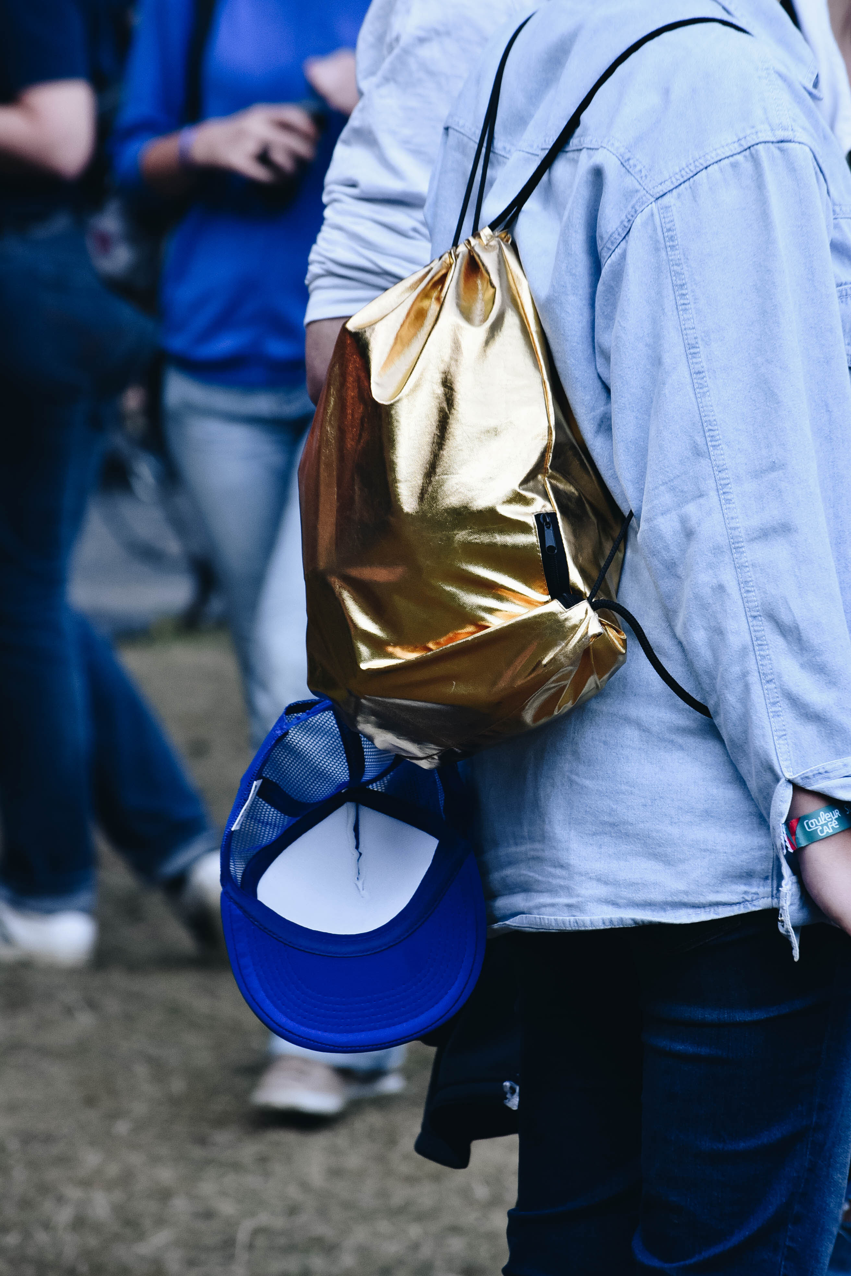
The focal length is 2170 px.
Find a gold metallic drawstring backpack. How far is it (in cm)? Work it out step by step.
Location: (462, 508)
Endpoints: (447, 758), (523, 23)
Span in the image = √((523 - 447)² + (758 - 23)²) = 739 px
True span ≈ 55.6 cm
Distance = focal length · true span / span in the image = 2170 · 55.6 / 739 = 163.3 cm
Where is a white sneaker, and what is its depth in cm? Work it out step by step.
Location: (318, 1086)
Endpoints: (257, 1087), (403, 1085)
Span in the image = √((403 - 257)² + (1087 - 1085)²) = 146 px
True span ≈ 19.9 cm
Distance = focal length · true span / span in the image = 2170 · 19.9 / 146 = 295.8 cm
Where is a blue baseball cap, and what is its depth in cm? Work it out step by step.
Location: (347, 888)
Endpoints: (311, 702), (378, 1049)
Span in the image = √((378 - 311)² + (1049 - 702)²) = 353 px
True span ≈ 29.2 cm
Distance = focal length · true span / span in the image = 2170 · 29.2 / 353 = 179.5 cm
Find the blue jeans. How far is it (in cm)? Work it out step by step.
Location: (248, 523)
Endpoints: (225, 385), (276, 720)
Span in the image = √((276 - 225)² + (720 - 385)²) = 339 px
True span ≈ 46.4 cm
Distance = focal length · true span / span in the image = 2170 · 46.4 / 339 = 297.0 cm
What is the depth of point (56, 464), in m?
3.434
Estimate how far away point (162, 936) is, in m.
3.848
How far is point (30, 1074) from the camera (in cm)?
318.0
